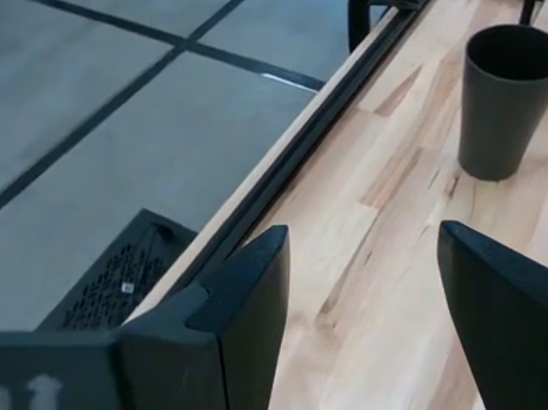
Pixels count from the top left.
the black cup length = 5.6 inches
the black cup_width = 2.7 inches
